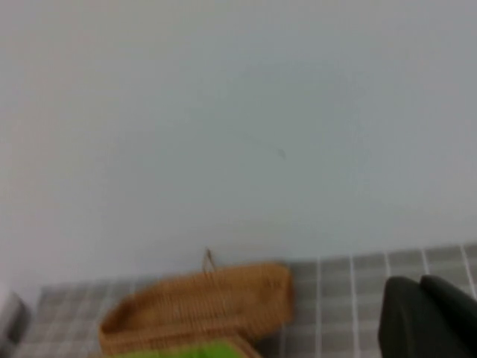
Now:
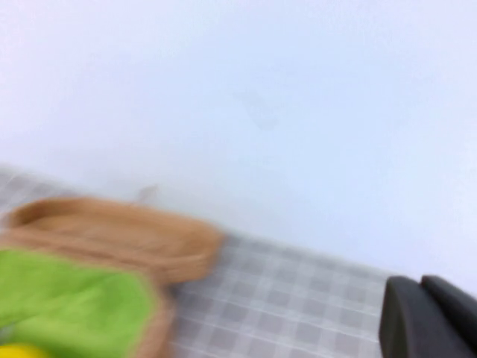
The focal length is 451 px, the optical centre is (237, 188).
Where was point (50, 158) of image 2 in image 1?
[116, 260]
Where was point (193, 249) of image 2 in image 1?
[269, 295]
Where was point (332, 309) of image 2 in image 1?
hidden
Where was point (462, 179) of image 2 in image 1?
out of view
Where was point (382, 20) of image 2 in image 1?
out of view
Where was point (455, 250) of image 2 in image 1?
out of view
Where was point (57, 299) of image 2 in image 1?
out of view
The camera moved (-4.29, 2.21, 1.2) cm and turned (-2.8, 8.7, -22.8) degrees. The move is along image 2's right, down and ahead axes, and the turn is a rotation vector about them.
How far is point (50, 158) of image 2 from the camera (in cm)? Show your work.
In image 1: (116, 260)
Lens distortion: small
Without the rotation = (116, 260) rotated by (2.8, -8.7, 22.8) degrees = (26, 172)
Disparity in x = 26 - 50 = -24 px
Pixels from centre = 26 - 237 = -211 px
Depth = (focal length · move right - pixels from centre · move ahead) / disparity = (451 · (-4.29) - (-211) · 1.2) / (-24) = (-1934.79 - (-253.2)) / (-24) = -1681.59 / (-24) = 70.1 cm
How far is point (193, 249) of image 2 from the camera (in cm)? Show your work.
In image 1: (269, 295)
Lens distortion: small
Without the rotation = (269, 295) rotated by (2.8, -8.7, 22.8) degrees = (163, 264)
Disparity in x = 163 - 193 = -30 px
Pixels from centre = 163 - 237 = -74 px
Depth = (focal length · move right - pixels from centre · move ahead) / disparity = (451 · (-4.29) - (-74) · 1.2) / (-30) = (-1934.79 - (-88.8)) / (-30) = -1845.99 / (-30) = 61.5 cm
